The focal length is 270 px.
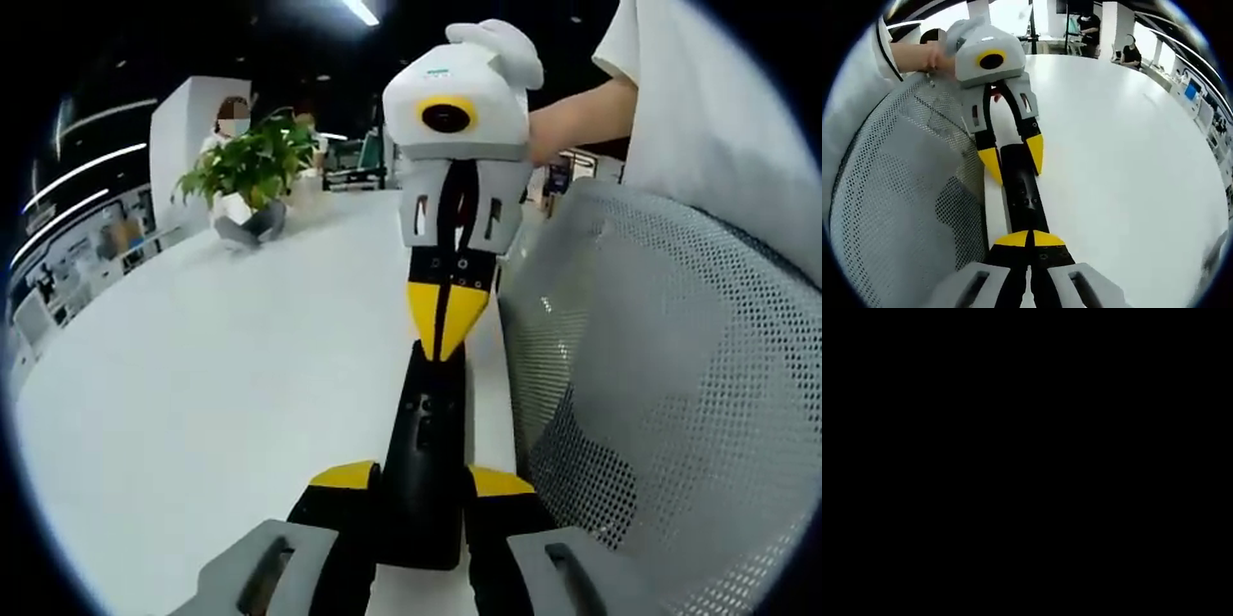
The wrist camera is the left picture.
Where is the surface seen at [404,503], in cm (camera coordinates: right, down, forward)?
(-0.9, 7.3, 9.6)

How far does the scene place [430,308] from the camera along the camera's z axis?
0.542ft

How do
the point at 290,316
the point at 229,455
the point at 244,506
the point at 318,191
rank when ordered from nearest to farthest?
the point at 244,506
the point at 229,455
the point at 290,316
the point at 318,191

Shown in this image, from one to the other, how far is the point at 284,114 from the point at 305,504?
79.3 cm

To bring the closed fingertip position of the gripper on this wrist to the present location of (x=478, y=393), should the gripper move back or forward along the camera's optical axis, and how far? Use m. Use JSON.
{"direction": "forward", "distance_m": 0.050}

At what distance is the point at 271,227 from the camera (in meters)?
0.495

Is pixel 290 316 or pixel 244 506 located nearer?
pixel 244 506

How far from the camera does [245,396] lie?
0.160 meters

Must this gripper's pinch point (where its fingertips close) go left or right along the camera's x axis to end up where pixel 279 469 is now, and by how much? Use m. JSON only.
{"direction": "left", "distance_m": 0.078}

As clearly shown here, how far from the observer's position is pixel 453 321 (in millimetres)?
162

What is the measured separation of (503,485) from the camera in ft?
0.274

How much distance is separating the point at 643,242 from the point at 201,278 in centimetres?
57.6

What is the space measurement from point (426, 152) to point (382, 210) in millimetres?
658

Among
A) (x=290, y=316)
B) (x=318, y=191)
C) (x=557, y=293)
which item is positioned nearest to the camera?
(x=557, y=293)

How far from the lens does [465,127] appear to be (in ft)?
0.364

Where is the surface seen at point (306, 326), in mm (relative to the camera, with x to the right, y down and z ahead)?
(-110, -2, 235)

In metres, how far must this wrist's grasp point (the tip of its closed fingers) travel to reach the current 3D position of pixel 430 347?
0.061

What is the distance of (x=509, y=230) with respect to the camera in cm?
14.7

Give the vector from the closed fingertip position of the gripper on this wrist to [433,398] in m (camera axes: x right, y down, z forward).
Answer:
(0.008, -0.012, 0.022)

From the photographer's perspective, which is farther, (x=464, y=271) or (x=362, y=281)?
(x=362, y=281)

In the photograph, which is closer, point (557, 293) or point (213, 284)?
point (557, 293)

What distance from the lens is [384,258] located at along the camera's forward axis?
38.1 cm

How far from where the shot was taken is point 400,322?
0.243 metres

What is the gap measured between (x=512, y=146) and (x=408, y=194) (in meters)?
0.072

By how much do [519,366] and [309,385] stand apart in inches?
6.65

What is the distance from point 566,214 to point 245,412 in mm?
317

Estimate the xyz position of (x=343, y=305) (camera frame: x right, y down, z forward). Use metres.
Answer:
(-0.083, -0.025, 0.268)
